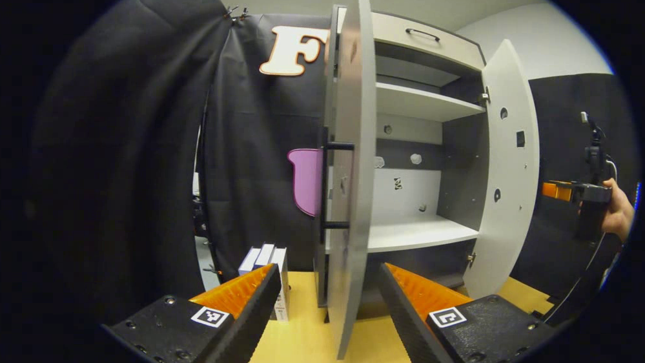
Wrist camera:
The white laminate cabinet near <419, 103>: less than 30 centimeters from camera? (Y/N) N
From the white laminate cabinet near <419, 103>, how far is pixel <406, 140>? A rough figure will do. About 21 centimeters.
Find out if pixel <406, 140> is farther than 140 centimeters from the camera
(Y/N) N
